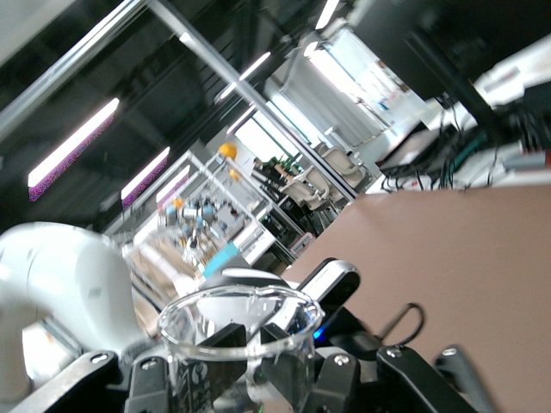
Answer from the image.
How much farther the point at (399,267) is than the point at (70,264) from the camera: 300 millimeters.
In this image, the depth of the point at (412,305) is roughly 545 millimeters.
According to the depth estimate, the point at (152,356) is 112 millimeters from the camera.
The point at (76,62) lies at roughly 1228 millimeters from the camera.
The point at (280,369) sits 95 millimeters from the camera.
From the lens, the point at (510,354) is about 357 millimeters away.
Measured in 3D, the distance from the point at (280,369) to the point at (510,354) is 381 millimeters.
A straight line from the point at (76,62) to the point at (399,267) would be 1319 millimeters long.
